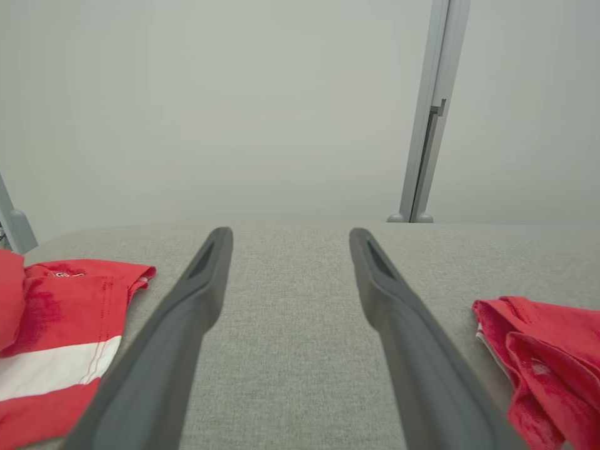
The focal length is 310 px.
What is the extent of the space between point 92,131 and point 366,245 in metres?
0.771

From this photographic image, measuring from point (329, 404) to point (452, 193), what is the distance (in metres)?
0.645

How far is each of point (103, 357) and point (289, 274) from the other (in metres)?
0.172

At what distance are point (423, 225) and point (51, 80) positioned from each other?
77.7cm

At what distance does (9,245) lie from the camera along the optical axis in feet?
3.415

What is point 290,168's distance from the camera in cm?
69.0

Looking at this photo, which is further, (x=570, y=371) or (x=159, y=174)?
(x=159, y=174)

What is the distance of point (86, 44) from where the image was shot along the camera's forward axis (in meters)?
0.577

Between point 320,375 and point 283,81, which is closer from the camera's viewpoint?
point 320,375

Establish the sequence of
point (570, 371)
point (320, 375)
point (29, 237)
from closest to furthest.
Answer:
point (570, 371) → point (320, 375) → point (29, 237)

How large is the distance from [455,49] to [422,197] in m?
0.313

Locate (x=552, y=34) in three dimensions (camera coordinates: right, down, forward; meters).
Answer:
(0.482, -0.365, 0.549)

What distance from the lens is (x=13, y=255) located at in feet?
0.952

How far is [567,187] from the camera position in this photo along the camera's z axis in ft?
2.276

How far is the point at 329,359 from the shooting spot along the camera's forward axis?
0.229 meters

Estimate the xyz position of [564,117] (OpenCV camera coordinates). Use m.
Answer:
(0.559, -0.228, 0.619)

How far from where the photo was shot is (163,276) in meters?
0.321

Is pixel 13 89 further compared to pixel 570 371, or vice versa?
pixel 13 89

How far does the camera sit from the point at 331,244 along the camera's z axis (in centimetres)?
38.0

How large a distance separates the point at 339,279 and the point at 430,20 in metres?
0.534

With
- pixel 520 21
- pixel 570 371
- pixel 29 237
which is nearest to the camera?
pixel 570 371

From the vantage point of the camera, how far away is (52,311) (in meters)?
0.252

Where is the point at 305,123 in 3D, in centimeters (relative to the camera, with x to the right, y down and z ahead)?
(1.3, -21.5, 64.2)
